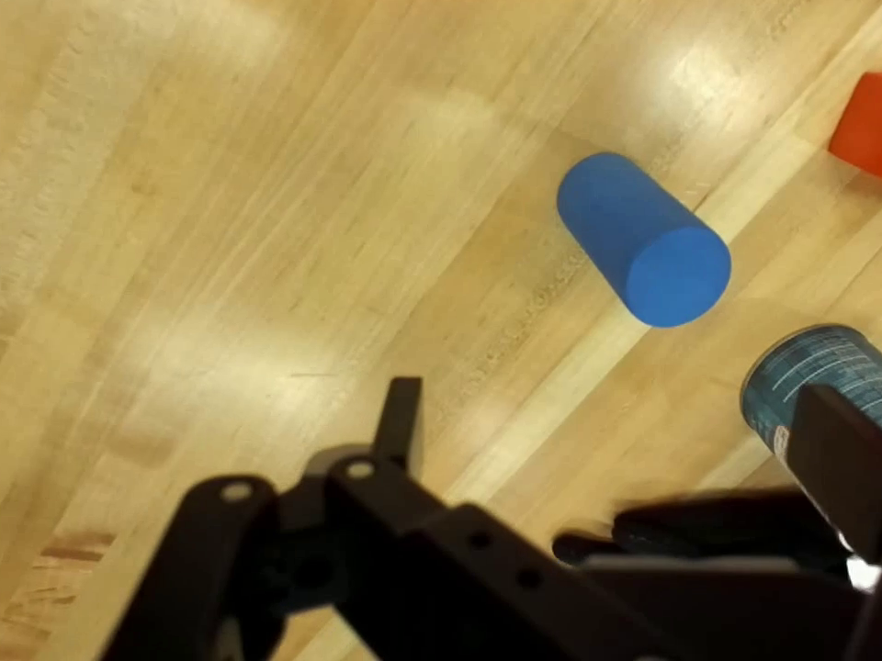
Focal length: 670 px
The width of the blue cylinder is 0.04 m.
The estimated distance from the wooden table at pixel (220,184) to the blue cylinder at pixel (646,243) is 0.16 m.
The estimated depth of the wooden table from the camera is 0.26 m.
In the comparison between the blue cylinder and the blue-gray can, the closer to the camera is the blue cylinder.
